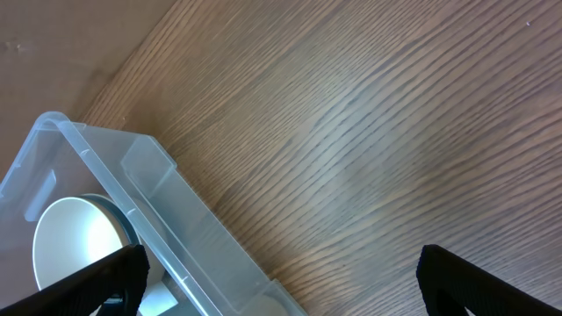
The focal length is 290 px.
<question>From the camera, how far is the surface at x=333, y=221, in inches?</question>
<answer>13.0 inches.</answer>
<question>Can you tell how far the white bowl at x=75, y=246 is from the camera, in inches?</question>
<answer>15.6 inches.</answer>
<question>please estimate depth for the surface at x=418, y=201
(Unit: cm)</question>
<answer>29.9 centimetres.</answer>
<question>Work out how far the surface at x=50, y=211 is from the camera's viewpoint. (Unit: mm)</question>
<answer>361 millimetres.</answer>
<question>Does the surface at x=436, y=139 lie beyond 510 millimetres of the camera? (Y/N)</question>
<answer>N.</answer>
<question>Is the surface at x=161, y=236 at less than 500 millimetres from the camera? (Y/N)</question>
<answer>Y.</answer>
